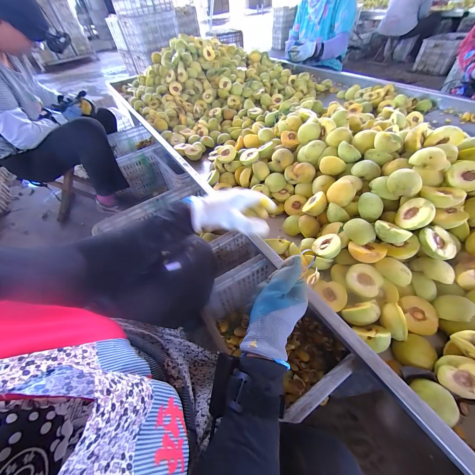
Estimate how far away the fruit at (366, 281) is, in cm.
37.9
